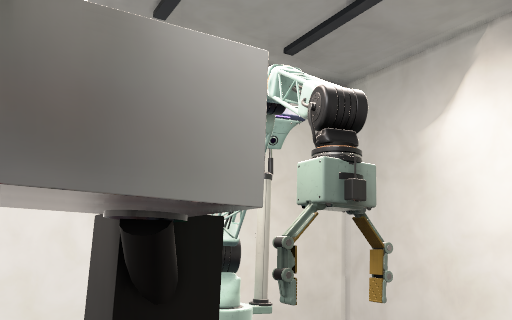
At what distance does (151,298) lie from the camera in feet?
2.713

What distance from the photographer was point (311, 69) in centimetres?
469.0

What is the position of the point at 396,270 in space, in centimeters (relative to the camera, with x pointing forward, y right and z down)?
(410.8, 122.8, 96.6)

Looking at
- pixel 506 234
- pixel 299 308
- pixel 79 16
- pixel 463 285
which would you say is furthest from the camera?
pixel 299 308

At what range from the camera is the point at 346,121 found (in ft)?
2.690

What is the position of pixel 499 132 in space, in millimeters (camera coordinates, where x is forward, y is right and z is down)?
(3416, 1770, -200)

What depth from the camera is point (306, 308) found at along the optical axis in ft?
14.454

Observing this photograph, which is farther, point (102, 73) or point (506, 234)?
point (506, 234)

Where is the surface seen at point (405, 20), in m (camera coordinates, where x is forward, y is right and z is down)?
(3.648, 1.160, -1.083)

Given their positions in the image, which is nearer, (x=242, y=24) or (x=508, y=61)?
(x=508, y=61)

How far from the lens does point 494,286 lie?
3299mm

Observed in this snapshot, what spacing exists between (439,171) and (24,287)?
3273 millimetres

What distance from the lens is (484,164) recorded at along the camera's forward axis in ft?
11.447

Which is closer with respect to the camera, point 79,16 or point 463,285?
point 79,16

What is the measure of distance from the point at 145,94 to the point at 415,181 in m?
3.808

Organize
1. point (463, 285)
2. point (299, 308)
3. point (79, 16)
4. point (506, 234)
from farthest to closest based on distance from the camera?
point (299, 308) > point (463, 285) > point (506, 234) > point (79, 16)

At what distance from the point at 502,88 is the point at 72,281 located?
11.353 feet

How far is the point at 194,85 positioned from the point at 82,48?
0.137 meters

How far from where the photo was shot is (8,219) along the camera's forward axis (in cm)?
332.2

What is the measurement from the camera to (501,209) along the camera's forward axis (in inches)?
130.96

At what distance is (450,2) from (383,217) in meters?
1.928

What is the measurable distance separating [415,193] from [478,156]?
0.658m

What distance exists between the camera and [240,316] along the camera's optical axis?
5.082 feet
